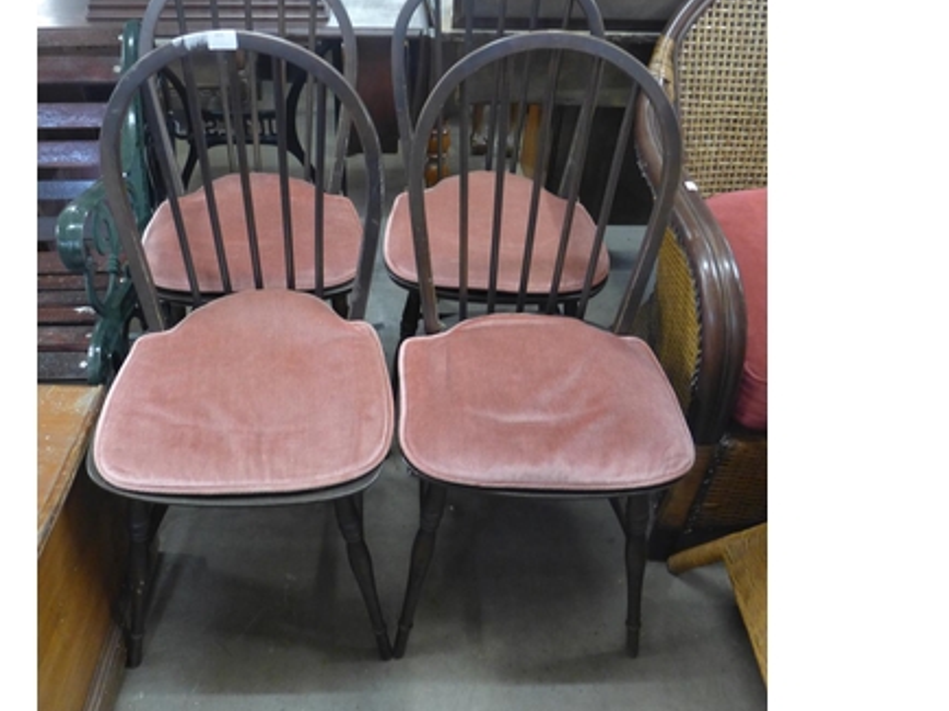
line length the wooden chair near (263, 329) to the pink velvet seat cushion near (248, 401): 0.5 feet.
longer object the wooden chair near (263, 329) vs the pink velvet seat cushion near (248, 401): The wooden chair.
